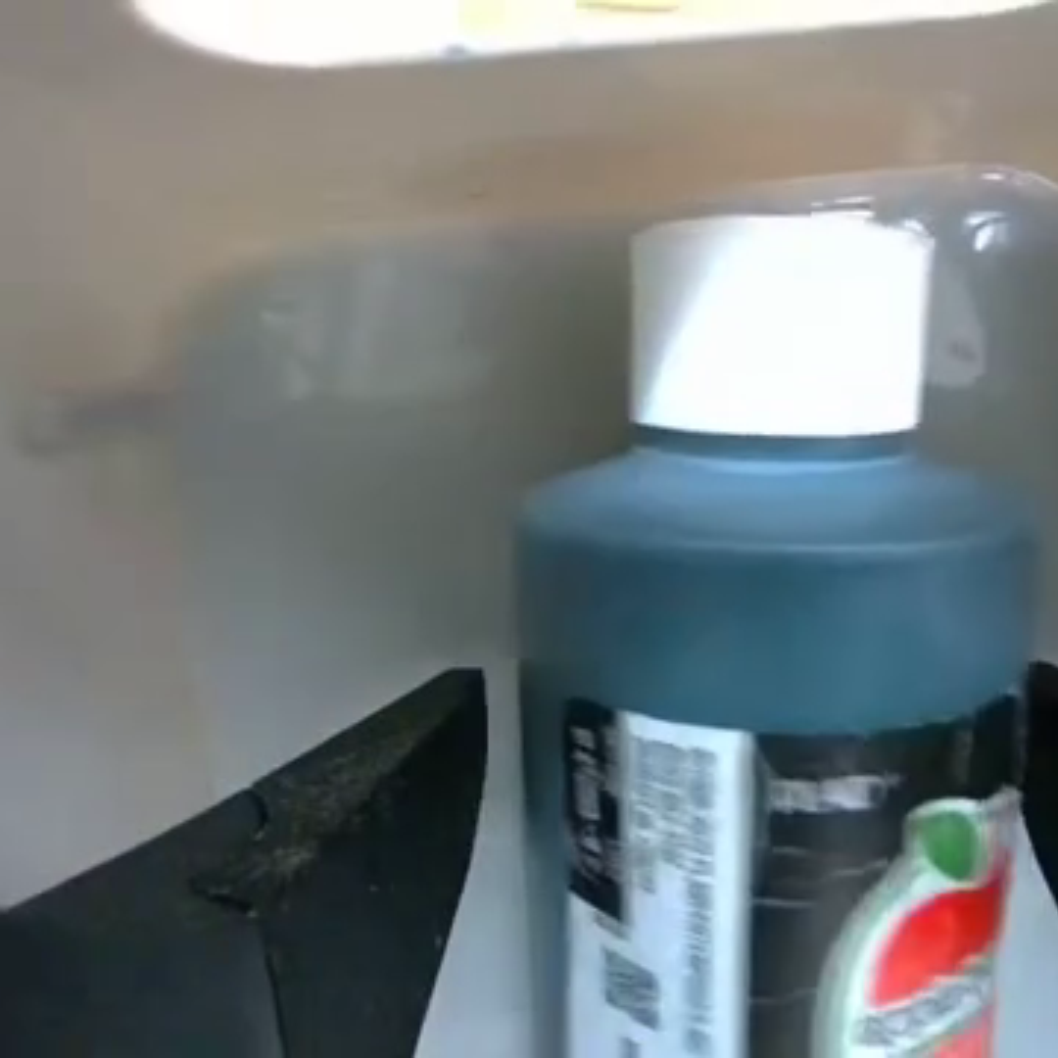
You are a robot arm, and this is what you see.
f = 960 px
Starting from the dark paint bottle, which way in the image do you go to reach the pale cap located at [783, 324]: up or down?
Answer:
up
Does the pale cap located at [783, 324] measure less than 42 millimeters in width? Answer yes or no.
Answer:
Yes
